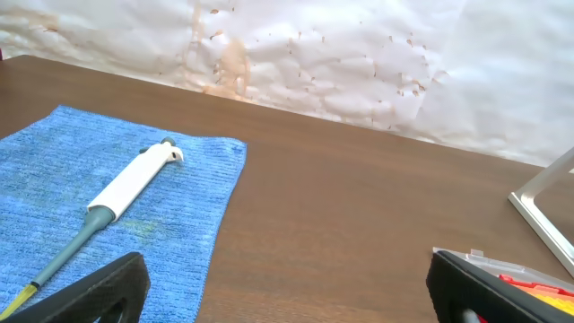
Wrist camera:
Along the gripper's pointing direction, how far is the fingertip plane from the blue cloth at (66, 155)? Answer in centimeters.
Answer: 24.0 cm
From the wrist camera view, is the blue cloth on the gripper's left side? Write 1 for yes and 0 for no.
Answer: 1
